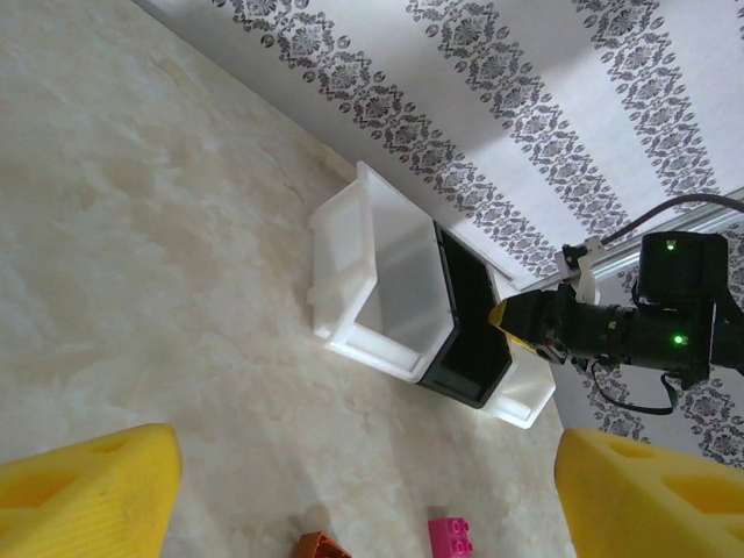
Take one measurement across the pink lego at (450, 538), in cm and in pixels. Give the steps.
Real span ≈ 3.3 cm
Endpoints: (430, 541), (466, 536)
Span in the image = √((466 - 430)² + (541 - 536)²) = 36 px
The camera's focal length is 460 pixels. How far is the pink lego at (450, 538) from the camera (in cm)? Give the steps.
Distance = focal length · real span / span in the image = 460 · 3.3 / 36 = 42.2 cm
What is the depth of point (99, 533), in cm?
6.8
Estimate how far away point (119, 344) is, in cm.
26.7
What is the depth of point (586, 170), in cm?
69.8
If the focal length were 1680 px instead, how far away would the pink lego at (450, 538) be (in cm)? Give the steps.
Distance = focal length · real span / span in the image = 1680 · 3.3 / 36 = 154.0 cm
